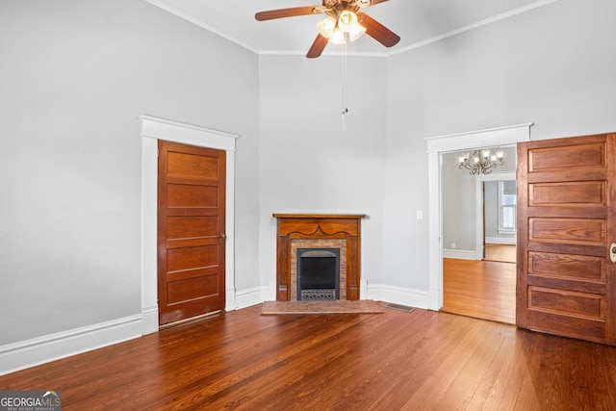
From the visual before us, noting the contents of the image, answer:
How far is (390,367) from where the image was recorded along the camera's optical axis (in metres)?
2.72

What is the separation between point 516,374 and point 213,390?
2.33 metres

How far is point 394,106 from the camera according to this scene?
4.69m

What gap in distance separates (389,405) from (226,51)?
4.22m

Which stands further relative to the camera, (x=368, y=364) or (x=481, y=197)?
(x=481, y=197)

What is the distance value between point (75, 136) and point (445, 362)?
12.6ft

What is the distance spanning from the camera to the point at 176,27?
3.73m

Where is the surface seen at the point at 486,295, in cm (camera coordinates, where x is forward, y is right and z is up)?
(493, 267, -134)

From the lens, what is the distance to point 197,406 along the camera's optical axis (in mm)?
2178

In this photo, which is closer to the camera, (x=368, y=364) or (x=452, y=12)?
(x=368, y=364)

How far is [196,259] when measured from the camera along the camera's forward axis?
3951 millimetres

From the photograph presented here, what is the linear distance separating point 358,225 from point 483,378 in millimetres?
2435

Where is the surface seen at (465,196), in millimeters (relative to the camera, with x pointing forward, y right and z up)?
(8445, 4032, 222)

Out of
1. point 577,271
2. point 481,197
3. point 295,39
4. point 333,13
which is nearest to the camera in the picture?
point 333,13

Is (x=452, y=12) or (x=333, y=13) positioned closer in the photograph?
(x=333, y=13)

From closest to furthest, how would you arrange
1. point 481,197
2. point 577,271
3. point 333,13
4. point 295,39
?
point 333,13
point 577,271
point 295,39
point 481,197

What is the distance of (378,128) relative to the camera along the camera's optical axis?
4.74 metres

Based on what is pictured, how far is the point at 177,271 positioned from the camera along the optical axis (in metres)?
3.77

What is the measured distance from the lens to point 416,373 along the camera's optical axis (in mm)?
2613

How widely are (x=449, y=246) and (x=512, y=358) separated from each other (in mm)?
6072

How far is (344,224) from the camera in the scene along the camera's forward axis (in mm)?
4613

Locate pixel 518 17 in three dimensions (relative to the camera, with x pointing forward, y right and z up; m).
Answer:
(3.71, 2.36, 2.11)

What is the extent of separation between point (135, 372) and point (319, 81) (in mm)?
4034
